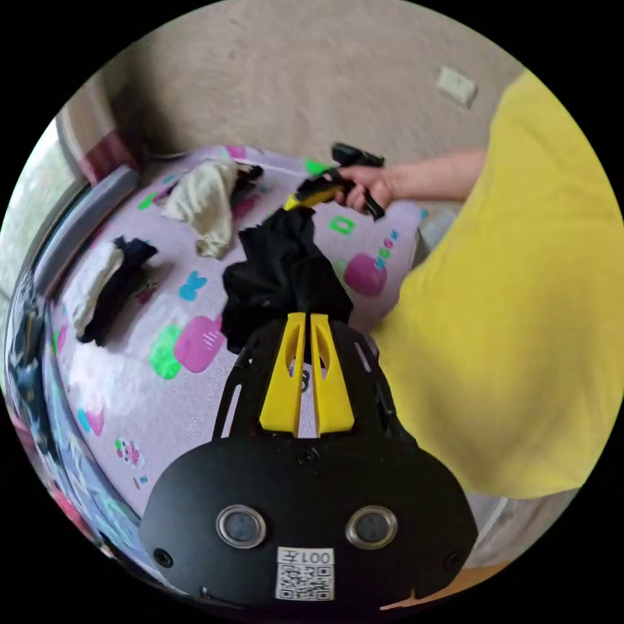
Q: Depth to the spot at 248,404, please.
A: About 2.6 inches
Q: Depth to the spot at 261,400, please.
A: About 2.7 inches
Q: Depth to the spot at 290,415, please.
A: About 2.5 inches
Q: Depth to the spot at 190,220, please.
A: About 16.5 inches
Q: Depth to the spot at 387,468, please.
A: About 1.6 inches
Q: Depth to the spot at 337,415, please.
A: About 2.6 inches
